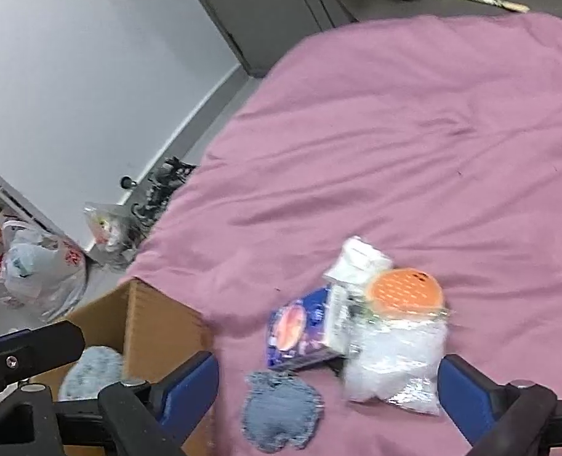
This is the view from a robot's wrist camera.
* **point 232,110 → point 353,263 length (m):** 1.4
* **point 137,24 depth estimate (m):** 1.4
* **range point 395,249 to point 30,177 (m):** 1.2
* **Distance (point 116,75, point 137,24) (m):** 0.2
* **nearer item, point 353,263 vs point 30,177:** point 353,263
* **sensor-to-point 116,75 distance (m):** 1.4
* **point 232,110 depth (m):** 1.6
